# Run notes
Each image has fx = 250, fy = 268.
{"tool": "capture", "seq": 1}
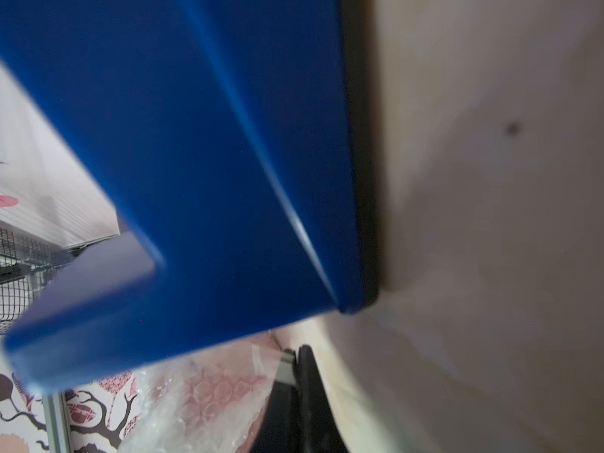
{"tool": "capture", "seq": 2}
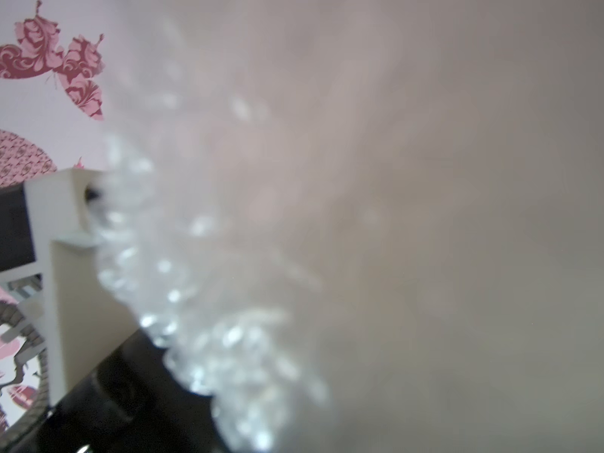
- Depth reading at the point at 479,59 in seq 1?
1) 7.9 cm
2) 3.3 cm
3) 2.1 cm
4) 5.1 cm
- 2
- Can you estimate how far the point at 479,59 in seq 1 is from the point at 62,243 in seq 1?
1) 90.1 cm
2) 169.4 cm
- 1
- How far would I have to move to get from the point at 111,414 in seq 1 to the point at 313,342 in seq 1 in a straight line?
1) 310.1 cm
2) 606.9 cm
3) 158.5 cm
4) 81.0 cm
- 4
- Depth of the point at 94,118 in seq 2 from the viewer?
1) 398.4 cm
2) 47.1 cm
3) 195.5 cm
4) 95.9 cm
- 2
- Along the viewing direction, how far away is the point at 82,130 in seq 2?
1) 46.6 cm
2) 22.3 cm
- 1
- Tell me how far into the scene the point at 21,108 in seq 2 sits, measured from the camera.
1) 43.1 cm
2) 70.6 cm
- 1
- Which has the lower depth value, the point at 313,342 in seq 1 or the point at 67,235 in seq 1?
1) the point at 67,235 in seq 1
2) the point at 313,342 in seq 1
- 2
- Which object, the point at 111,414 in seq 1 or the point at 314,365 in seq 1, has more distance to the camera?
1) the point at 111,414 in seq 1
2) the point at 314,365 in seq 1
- 1
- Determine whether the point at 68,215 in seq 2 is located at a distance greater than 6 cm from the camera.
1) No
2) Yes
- 2
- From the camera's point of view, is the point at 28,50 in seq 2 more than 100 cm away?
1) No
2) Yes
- 1
